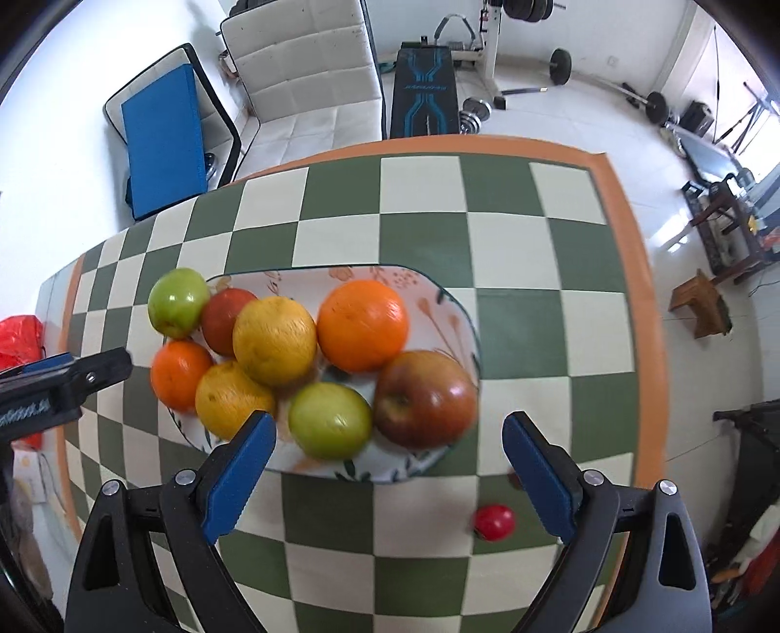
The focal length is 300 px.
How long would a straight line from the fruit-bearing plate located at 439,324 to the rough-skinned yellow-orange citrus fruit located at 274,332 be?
approx. 11.6 centimetres
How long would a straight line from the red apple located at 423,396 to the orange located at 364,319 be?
approx. 6.0 centimetres
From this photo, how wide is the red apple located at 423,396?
approx. 6.0 centimetres
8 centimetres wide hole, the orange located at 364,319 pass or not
yes
